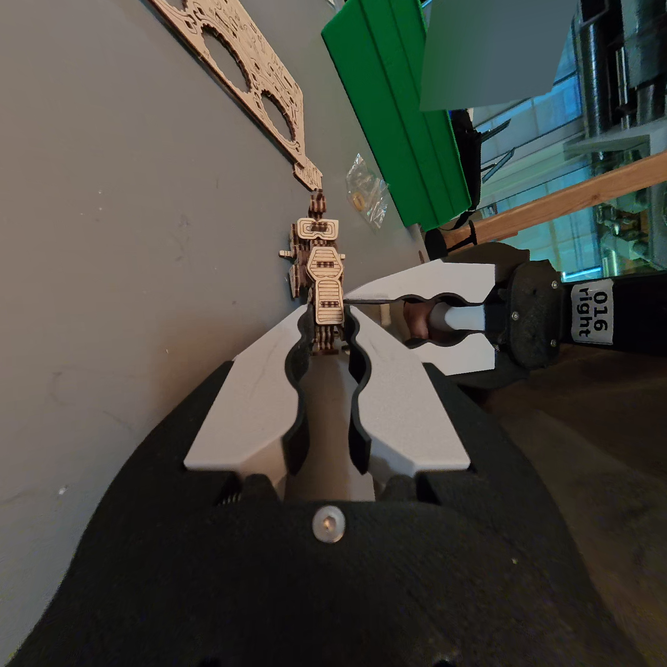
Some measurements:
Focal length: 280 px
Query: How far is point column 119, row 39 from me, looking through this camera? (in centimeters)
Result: about 11.3 centimeters
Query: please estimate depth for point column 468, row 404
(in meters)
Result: about 0.079 meters
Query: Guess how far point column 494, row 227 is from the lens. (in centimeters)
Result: about 243.9 centimeters
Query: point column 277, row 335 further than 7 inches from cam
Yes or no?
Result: no
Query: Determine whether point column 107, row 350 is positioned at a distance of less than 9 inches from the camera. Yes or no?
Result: yes
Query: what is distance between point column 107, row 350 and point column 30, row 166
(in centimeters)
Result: about 5.7 centimeters
